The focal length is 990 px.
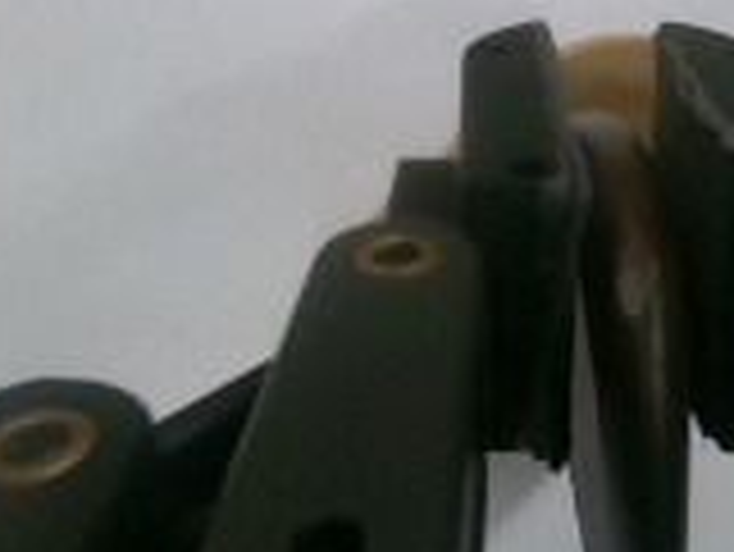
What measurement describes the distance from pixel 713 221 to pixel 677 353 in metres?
0.012

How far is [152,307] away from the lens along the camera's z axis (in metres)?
0.245

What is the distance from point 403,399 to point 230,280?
18.9 cm

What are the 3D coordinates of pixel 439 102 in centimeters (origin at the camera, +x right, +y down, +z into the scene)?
(2.2, -5.0, 28.5)

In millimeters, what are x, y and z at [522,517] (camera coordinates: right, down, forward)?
(40, 61, 254)

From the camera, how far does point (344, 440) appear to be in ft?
0.209

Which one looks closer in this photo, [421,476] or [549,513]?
[421,476]

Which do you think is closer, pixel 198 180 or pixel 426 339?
pixel 426 339

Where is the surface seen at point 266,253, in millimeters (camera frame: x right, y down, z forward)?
(-24, -6, 257)

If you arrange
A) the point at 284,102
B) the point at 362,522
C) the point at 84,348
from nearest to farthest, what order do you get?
the point at 362,522
the point at 84,348
the point at 284,102

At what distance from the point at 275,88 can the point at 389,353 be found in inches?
8.27

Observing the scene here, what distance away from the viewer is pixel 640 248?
0.300 ft

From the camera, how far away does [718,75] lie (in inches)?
3.87

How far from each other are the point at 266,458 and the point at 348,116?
0.719 ft

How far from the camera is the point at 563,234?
8.6 cm

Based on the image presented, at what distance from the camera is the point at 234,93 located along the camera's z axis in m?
0.268

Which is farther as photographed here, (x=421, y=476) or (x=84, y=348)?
(x=84, y=348)

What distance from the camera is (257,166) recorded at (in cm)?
26.4

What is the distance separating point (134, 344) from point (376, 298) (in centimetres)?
17.3

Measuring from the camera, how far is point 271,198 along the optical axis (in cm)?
26.2

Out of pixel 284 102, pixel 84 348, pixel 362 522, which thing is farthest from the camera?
pixel 284 102

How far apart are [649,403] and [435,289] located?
0.024m

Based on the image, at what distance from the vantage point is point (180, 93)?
0.865ft
